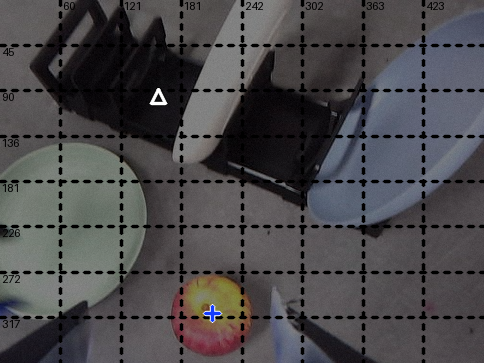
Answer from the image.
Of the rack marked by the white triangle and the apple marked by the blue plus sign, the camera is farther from the rack.
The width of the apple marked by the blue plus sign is 6.9 centimetres.
